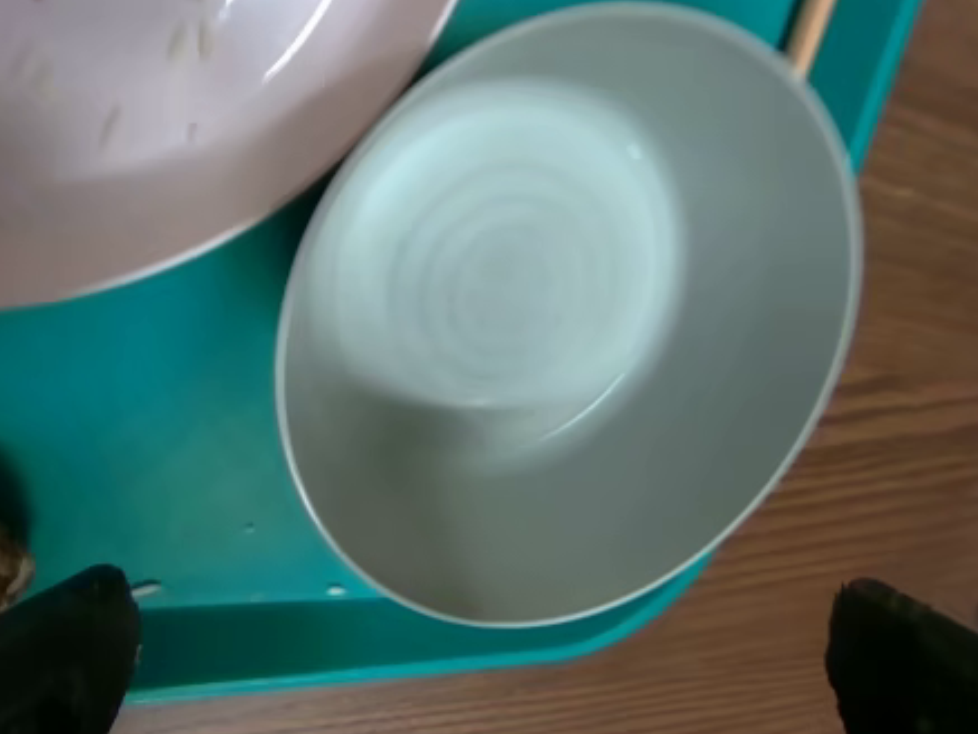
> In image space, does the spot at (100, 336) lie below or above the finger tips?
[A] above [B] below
[A] above
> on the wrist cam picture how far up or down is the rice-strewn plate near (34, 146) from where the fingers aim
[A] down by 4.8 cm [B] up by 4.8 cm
[B] up by 4.8 cm
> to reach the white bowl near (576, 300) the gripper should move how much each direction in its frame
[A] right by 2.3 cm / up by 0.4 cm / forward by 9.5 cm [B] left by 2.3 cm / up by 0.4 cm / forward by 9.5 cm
[A] right by 2.3 cm / up by 0.4 cm / forward by 9.5 cm
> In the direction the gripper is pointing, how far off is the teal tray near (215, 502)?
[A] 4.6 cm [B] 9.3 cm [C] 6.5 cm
[C] 6.5 cm
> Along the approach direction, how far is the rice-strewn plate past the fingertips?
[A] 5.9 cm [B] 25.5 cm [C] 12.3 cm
[A] 5.9 cm
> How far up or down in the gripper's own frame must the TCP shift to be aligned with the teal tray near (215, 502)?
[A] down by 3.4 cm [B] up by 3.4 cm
[A] down by 3.4 cm
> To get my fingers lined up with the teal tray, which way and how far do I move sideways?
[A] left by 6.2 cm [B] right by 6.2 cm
[A] left by 6.2 cm
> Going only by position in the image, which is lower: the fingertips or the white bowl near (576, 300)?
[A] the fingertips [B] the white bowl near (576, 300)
[A] the fingertips
